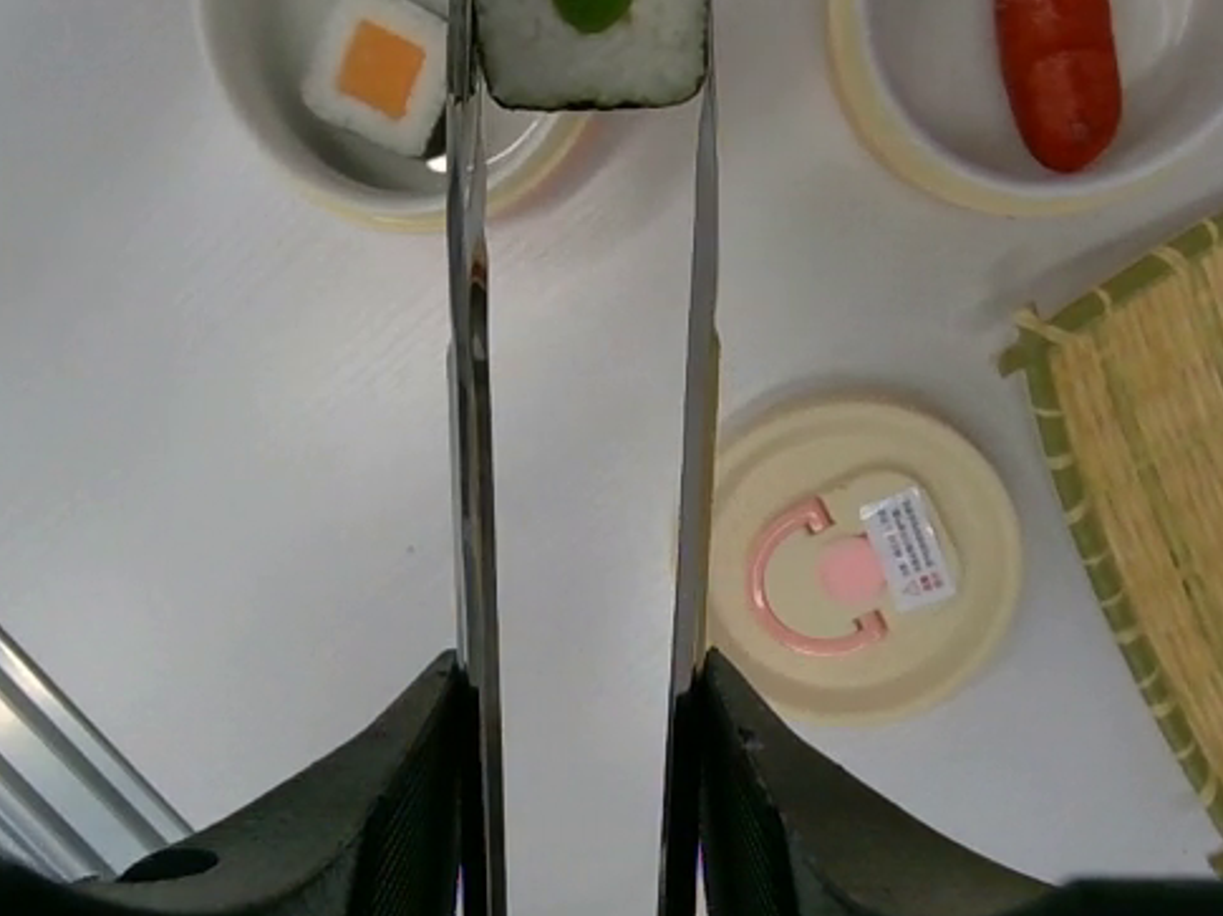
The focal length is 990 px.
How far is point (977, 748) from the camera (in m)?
0.362
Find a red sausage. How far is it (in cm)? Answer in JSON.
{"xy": [1055, 29], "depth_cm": 25.3}
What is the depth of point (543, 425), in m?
0.344
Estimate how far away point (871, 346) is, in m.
0.325
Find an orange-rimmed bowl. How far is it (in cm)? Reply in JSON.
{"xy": [911, 140], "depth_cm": 25.6}
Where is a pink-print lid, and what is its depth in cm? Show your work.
Pixel: (861, 672)
Edge pixels: (866, 399), (866, 720)
Size in pixels = 720 − 399 = 321 px
Actual size ≈ 11.2 cm
Depth = focal length × actual size ÷ size in pixels = 990 × 11.2 ÷ 321 = 34.5 cm
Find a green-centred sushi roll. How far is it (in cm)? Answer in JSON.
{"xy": [588, 6], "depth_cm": 16.9}
